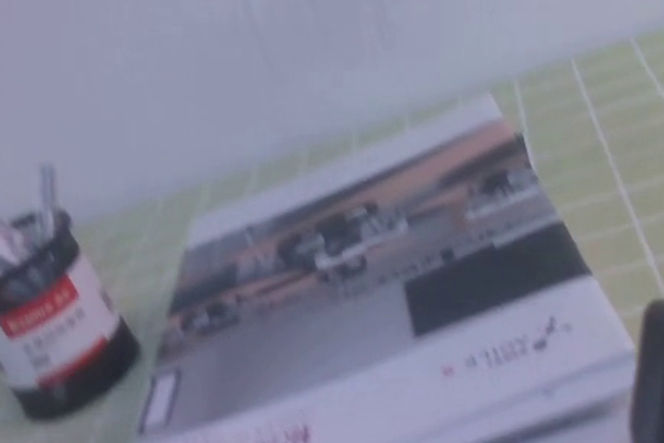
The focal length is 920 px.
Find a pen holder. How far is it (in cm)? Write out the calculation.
Location: (49, 332)
Opposite edges: (14, 267), (101, 394)
Size in the image = sqrt((101 - 14)^2 + (394 - 267)^2) = 154 px
Physical size: about 10.0 cm
Distance from the camera = focal length * physical size / size in the image = 920 * 10.0 / 154 = 59.7 cm
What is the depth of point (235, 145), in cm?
82.8
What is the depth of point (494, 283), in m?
0.399
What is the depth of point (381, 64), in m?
0.784
